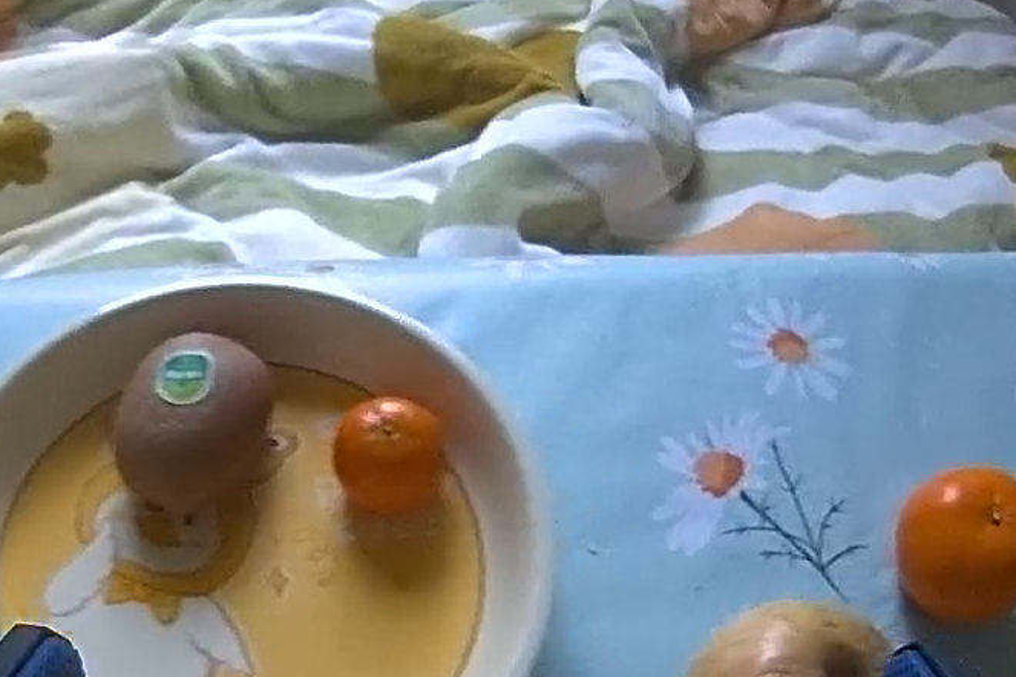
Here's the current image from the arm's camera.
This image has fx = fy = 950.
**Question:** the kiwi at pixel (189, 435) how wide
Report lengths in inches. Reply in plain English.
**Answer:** About 2.0 inches, judging by the image.

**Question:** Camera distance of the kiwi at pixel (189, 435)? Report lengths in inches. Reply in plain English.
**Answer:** About 11.2 inches.

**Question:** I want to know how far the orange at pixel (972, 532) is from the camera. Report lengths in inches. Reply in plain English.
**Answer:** Estimated at 11.2 inches.

